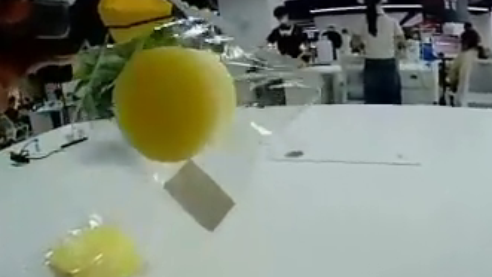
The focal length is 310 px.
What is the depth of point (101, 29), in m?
0.19
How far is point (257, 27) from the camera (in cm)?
533.0
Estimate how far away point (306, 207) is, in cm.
41.3
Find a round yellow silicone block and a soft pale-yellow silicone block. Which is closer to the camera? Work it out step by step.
Round yellow silicone block: at (174, 94), depth ~ 18.1 cm
Soft pale-yellow silicone block: at (95, 259), depth ~ 28.8 cm
Comparison: 18.1 < 28.8
Closer to the camera: round yellow silicone block
